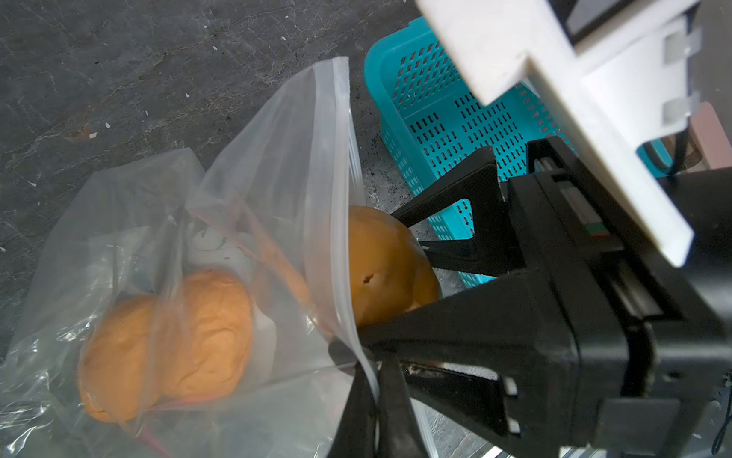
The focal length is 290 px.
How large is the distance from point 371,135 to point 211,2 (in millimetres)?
221

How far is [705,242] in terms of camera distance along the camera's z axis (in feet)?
0.242

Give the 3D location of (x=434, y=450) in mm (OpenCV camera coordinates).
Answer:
(71, 211, 304)

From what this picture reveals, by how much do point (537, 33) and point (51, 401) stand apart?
1.286 ft

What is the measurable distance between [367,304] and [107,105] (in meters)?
0.333

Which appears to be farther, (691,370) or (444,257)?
(444,257)

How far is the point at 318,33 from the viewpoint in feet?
1.088

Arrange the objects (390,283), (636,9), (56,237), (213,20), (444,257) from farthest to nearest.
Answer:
(213,20)
(56,237)
(444,257)
(390,283)
(636,9)

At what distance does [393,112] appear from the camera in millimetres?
223

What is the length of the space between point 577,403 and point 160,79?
38.7cm

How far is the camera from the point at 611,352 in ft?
0.210

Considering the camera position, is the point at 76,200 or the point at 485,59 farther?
the point at 76,200

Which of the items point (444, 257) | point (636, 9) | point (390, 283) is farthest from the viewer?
point (444, 257)

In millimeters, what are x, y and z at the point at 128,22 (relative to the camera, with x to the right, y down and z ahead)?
(-241, -198, 291)

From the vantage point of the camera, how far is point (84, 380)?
222mm

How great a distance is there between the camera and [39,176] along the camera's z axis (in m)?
0.264

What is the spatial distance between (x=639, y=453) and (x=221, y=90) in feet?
1.233

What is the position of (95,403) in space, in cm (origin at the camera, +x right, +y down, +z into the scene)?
(-19.6, 11.9, 22.6)

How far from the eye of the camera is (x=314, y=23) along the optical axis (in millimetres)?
332

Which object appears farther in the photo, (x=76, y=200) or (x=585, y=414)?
(x=76, y=200)

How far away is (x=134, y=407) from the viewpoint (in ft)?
0.755

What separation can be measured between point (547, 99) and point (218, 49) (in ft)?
1.137

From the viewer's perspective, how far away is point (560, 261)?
0.077 m
